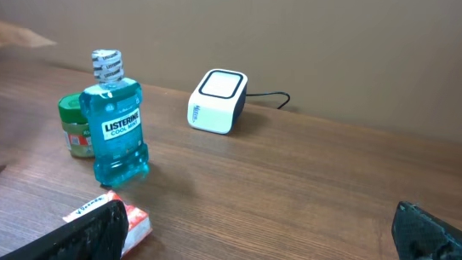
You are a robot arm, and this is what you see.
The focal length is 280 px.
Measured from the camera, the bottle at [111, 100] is 324 mm away.
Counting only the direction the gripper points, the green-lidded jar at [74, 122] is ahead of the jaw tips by 270 mm.
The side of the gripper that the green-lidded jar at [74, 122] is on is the left.
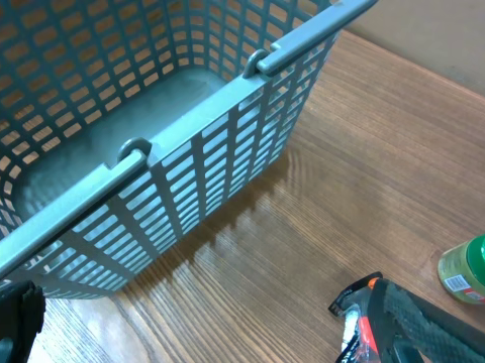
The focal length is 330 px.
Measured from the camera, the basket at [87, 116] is 483 mm away.
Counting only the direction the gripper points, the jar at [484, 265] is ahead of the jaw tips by 183 mm.
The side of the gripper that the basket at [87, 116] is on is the left.
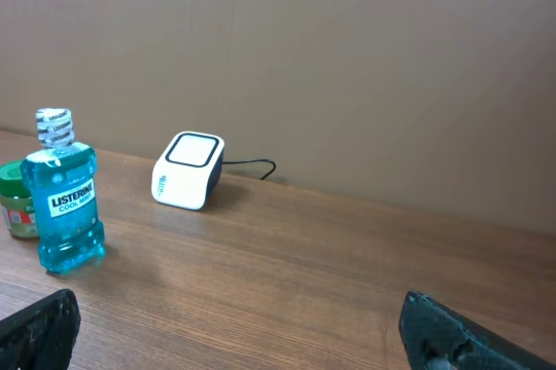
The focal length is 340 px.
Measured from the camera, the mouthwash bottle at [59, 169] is 324 mm away.
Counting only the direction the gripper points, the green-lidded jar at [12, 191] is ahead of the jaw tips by 270 mm.
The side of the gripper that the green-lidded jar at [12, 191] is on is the left.
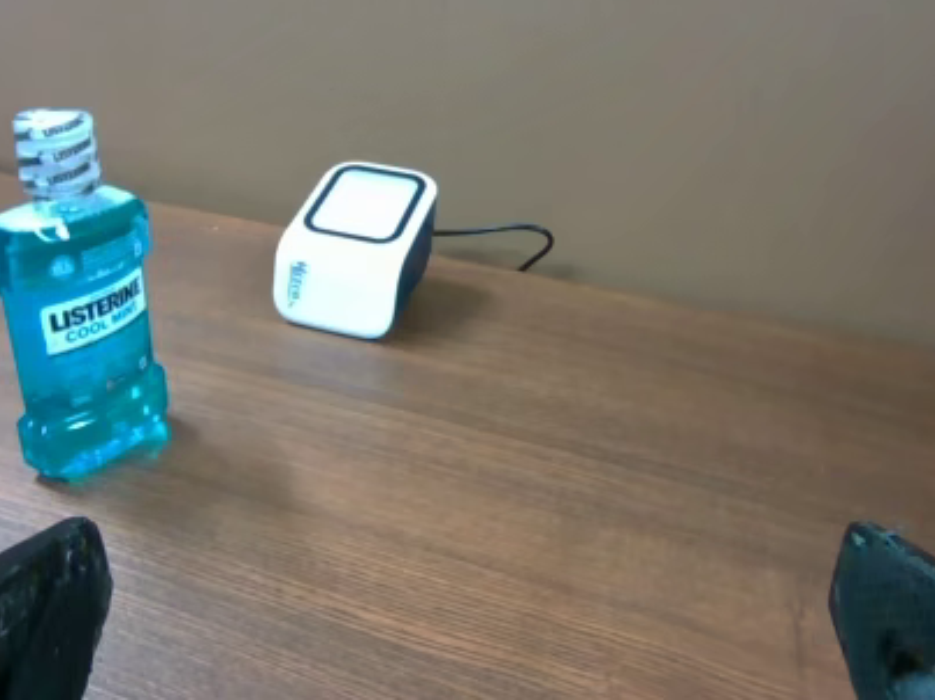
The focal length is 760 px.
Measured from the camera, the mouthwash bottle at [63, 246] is 324 mm away.
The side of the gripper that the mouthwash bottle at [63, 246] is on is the left.
